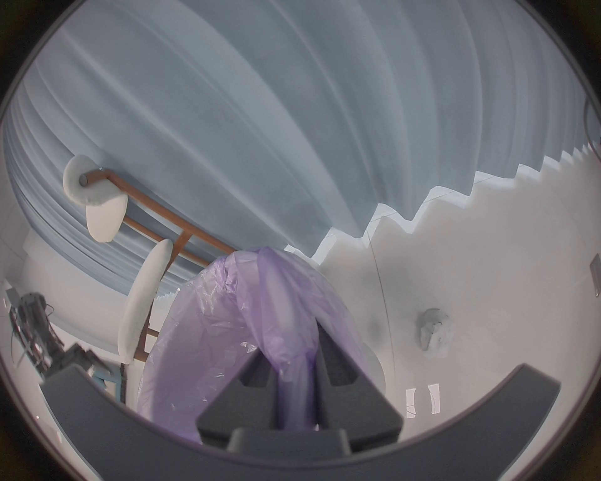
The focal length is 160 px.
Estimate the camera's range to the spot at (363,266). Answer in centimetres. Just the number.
47.5
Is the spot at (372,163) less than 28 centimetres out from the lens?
No
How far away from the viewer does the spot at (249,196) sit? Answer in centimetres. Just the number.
36.7
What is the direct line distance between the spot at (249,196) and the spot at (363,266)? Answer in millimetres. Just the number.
379
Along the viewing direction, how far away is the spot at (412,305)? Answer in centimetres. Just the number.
34.7
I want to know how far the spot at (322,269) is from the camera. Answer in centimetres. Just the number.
55.9
